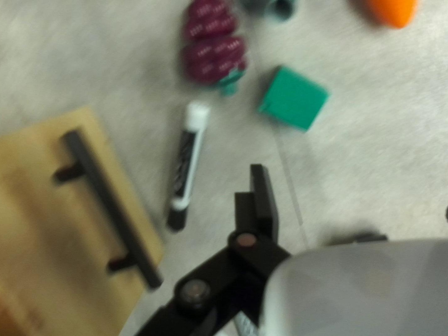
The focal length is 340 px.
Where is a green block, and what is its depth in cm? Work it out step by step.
Position in the image: (295, 98)
Opposite edges: (268, 86), (318, 113)
Size in the image = √((318 - 268)² + (113 - 86)²) = 57 px
Physical size ≈ 4.0 cm
Depth = focal length × physical size / size in the image = 340 × 4.0 / 57 = 23.9 cm
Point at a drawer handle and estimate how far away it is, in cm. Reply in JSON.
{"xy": [113, 212], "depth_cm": 23.2}
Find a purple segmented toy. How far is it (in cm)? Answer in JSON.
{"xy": [214, 42], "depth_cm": 22.1}
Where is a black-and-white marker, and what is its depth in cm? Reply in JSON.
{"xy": [188, 167], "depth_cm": 28.4}
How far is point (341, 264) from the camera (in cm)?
8.1
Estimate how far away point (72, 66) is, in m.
0.286
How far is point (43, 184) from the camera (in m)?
0.215
